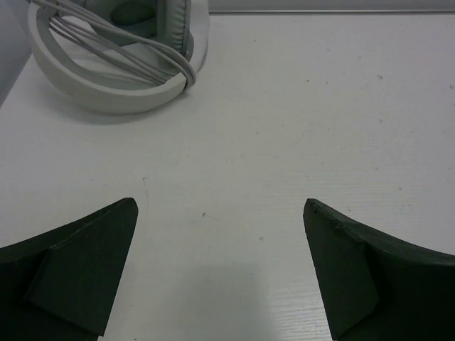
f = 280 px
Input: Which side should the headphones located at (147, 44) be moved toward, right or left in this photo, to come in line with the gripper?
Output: Right
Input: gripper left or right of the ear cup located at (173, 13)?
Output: Right
